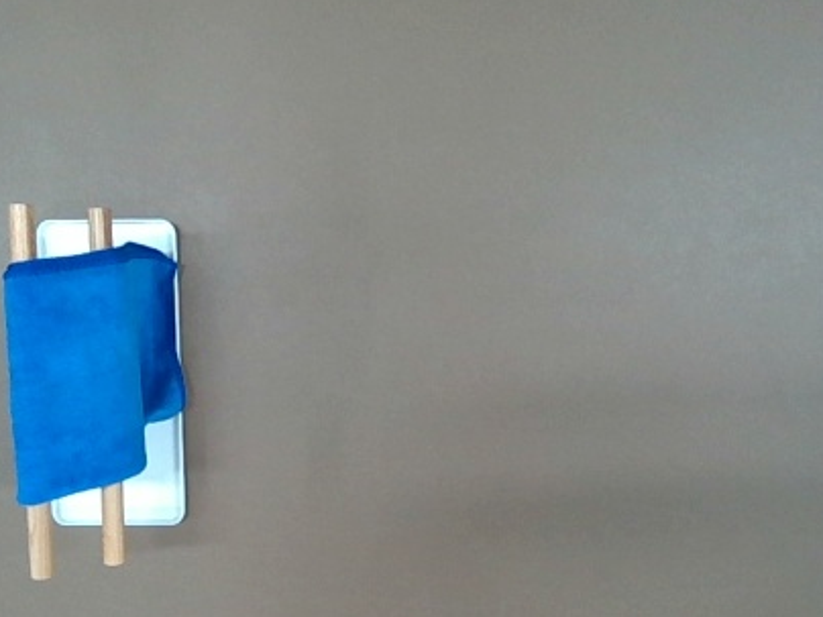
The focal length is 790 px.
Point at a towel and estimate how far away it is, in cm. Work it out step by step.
Location: (88, 316)
Edges: (87, 254), (103, 485)
Size in the image = sqrt((103 - 87)^2 + (485 - 254)^2) = 232 px
Actual size ≈ 14.9 cm
Distance = focal length * actual size / size in the image = 790 * 14.9 / 232 = 50.7 cm
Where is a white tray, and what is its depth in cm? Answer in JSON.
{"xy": [155, 493], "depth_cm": 63.0}
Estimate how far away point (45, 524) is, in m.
0.523
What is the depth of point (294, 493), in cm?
64.1
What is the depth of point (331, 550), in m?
0.648
